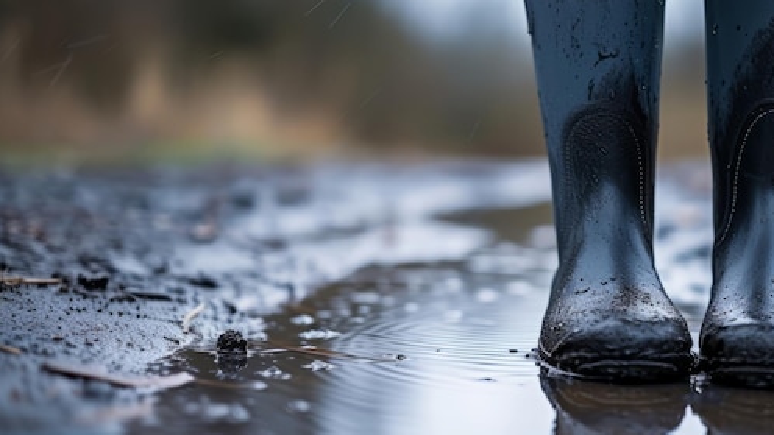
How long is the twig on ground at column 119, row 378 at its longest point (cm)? About 9.3 cm.
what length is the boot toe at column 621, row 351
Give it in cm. About 10.5 cm.
